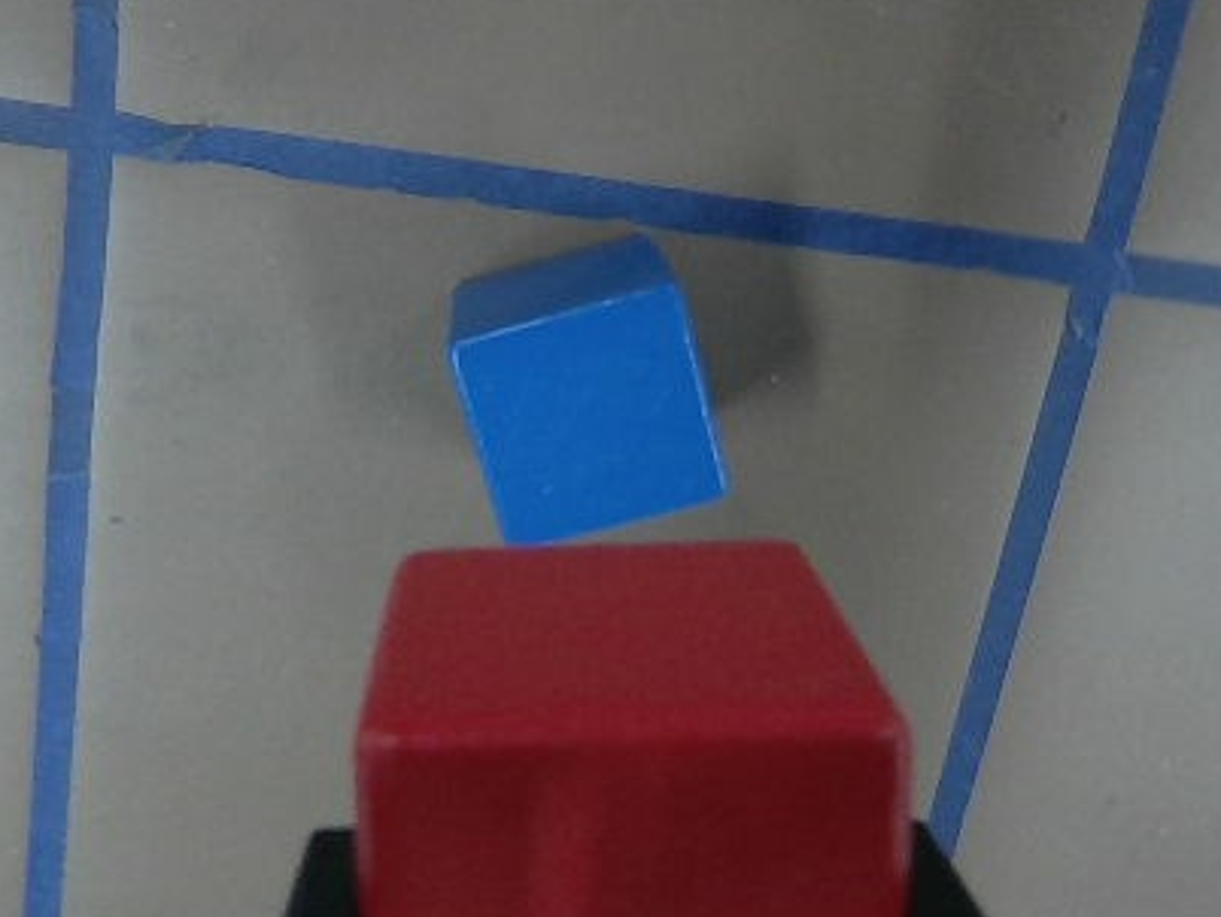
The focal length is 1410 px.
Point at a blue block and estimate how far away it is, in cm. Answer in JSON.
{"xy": [575, 359], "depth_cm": 28.7}
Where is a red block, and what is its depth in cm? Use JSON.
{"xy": [636, 754], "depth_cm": 12.3}
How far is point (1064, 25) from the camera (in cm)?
31.8
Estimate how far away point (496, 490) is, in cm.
29.5
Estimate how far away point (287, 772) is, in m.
0.37
